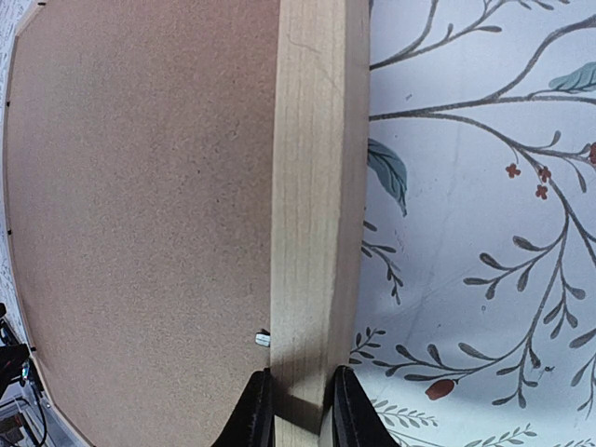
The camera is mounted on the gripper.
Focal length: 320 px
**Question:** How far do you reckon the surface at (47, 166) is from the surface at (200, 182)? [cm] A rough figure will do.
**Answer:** About 15 centimeters, straight-line.

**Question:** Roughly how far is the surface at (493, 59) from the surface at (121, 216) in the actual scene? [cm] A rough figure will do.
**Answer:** Roughly 16 centimeters.

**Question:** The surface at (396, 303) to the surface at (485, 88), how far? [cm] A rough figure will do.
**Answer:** Approximately 7 centimeters.

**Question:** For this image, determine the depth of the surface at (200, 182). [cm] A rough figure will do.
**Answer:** About 12 centimeters from the camera.

